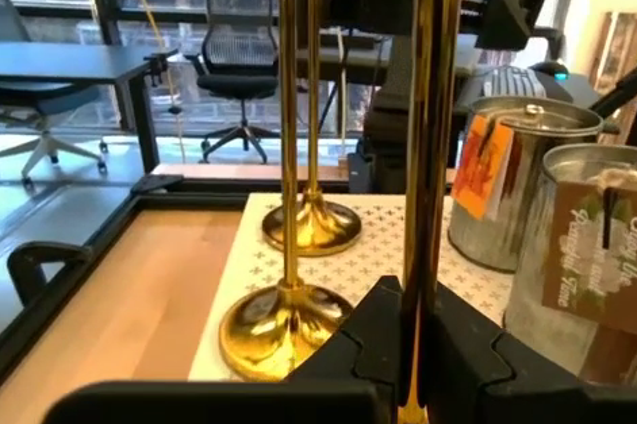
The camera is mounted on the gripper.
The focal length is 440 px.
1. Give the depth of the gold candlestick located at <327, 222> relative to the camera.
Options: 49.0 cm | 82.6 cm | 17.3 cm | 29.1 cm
29.1 cm
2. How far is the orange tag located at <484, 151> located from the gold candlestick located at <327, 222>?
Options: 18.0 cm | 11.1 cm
11.1 cm
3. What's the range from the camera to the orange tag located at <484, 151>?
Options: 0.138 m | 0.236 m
0.236 m
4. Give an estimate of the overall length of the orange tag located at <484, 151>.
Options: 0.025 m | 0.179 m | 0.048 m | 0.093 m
0.048 m
